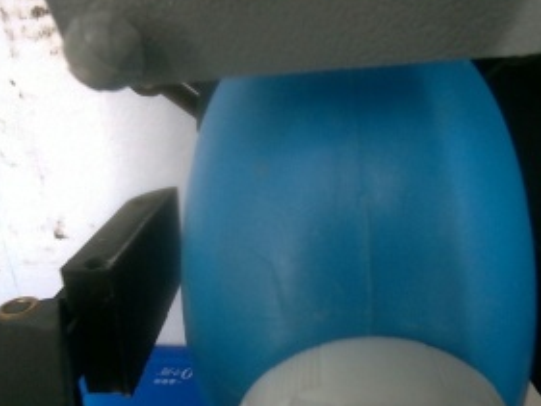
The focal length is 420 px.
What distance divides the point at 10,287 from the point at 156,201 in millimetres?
261

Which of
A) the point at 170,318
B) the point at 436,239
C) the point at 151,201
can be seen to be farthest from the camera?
the point at 170,318

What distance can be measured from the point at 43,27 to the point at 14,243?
14.1 cm

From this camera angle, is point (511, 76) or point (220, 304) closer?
point (220, 304)

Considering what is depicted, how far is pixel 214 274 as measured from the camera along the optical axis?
0.067 metres

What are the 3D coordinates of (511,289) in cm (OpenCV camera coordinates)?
(3.8, 1.4, 6.5)

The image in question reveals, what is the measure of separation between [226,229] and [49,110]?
0.755ft

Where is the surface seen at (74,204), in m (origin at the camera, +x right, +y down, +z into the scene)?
(-0.126, 0.001, 0.270)

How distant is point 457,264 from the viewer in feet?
0.202

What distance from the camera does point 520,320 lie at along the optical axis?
66 millimetres

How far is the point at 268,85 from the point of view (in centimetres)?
7.0

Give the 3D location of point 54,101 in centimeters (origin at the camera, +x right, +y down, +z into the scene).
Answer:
(-12.8, -6.0, 24.8)

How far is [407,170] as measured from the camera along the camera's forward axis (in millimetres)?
63

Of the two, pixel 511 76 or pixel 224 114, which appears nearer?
pixel 224 114

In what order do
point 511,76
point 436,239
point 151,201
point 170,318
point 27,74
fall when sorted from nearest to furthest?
1. point 436,239
2. point 151,201
3. point 27,74
4. point 170,318
5. point 511,76

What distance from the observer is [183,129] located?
0.249 meters

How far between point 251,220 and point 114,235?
0.100 ft

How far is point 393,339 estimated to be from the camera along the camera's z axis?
0.199 ft

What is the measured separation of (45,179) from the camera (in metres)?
0.265

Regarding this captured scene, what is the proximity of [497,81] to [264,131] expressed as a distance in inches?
12.93

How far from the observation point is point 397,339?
6.1cm

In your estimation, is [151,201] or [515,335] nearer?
[515,335]
